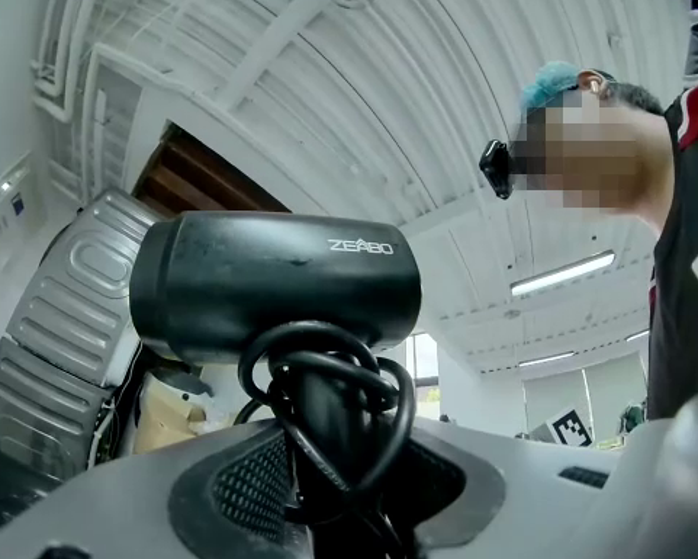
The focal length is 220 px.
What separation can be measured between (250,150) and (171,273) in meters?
1.612

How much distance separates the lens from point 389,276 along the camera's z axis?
4.31 inches

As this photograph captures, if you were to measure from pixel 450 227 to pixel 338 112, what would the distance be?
4.071 ft

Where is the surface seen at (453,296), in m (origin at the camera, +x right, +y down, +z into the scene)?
(1.443, 0.214, 2.902)

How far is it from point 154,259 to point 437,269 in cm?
268.8

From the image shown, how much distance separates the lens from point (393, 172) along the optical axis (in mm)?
1668

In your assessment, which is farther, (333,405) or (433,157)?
(433,157)

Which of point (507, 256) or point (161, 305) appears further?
point (507, 256)

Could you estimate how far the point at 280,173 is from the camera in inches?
57.46

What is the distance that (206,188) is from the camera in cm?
155.0

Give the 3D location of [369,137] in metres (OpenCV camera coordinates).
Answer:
(0.156, -1.018, 1.464)

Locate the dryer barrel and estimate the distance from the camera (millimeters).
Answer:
[276, 285], 96 millimeters

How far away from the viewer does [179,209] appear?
4.973 feet

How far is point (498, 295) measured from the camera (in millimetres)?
2721

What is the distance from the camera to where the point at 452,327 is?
3.430 m

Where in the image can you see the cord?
(331,388)

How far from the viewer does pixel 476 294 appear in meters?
2.778

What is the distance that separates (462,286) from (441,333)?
1188 millimetres

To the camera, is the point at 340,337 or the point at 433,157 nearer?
the point at 340,337
